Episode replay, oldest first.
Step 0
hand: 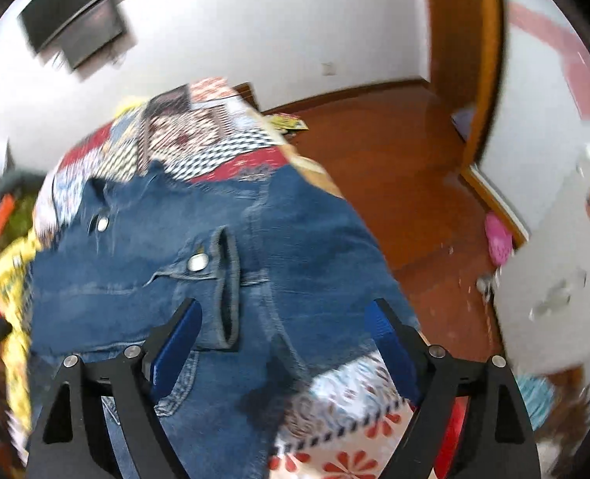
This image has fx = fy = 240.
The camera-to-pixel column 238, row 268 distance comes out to 216 mm.
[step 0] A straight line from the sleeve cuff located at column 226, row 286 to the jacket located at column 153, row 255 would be 127 mm long.
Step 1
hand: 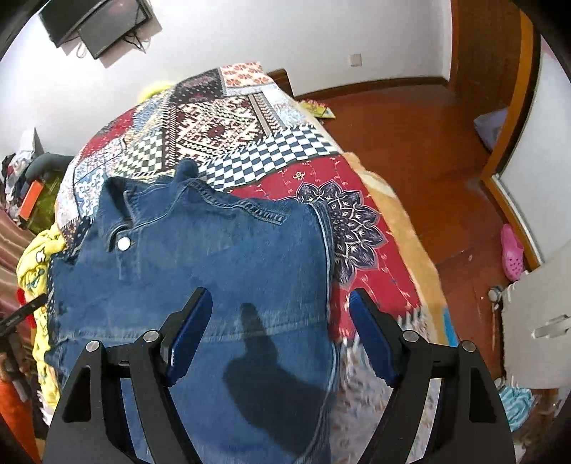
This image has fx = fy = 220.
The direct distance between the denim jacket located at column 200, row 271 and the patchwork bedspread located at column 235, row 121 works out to 328 mm.
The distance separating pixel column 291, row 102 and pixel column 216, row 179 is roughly 252 mm.
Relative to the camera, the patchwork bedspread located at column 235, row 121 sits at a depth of 392 mm.
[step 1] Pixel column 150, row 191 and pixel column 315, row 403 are 327 mm apart.
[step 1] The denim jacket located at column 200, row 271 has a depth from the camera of 201 mm.
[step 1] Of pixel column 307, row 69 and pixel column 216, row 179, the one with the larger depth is pixel column 307, row 69.
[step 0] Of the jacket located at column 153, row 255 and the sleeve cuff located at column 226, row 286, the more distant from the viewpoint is the jacket.
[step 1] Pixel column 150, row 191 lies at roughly 283 mm from the camera.
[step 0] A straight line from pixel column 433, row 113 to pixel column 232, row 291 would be 1797 mm long.
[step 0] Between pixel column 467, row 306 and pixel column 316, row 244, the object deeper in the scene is pixel column 467, row 306.
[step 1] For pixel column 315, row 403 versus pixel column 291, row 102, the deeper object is pixel column 291, row 102.
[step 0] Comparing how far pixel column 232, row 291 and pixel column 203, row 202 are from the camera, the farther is pixel column 203, row 202.
